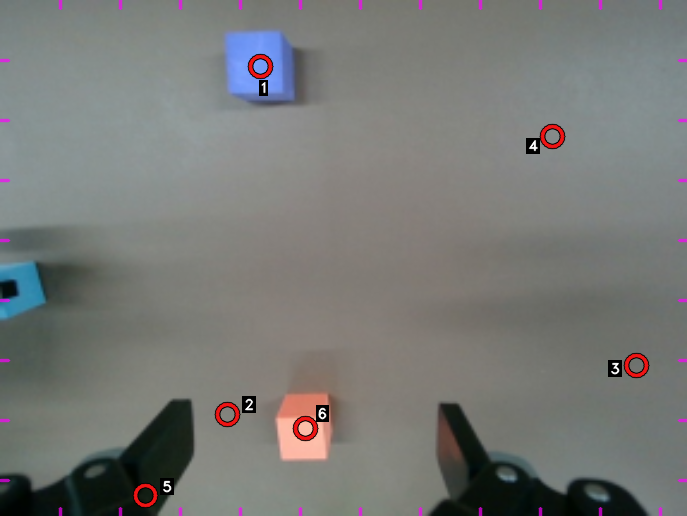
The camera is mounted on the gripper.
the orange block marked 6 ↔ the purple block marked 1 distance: 17in
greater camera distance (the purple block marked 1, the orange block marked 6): the orange block
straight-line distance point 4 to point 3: 13in
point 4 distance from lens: 19in
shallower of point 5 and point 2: point 5
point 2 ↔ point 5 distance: 20in
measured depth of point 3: 21in
